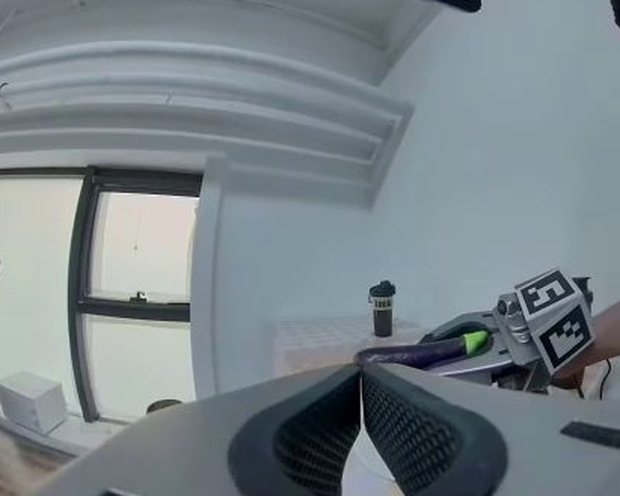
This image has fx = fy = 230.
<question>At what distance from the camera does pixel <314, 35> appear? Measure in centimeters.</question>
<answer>About 139.3 centimeters.</answer>
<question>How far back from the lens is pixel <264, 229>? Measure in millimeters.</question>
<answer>Around 1319 millimeters.</answer>
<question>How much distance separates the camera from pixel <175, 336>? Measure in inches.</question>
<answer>It's about 55.5 inches away.</answer>
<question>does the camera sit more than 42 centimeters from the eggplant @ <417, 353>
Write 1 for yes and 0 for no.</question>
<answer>0</answer>
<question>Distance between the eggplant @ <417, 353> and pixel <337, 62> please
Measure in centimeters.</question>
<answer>About 190.9 centimeters apart.</answer>
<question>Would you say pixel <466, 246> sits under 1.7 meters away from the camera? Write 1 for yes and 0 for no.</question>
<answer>1</answer>
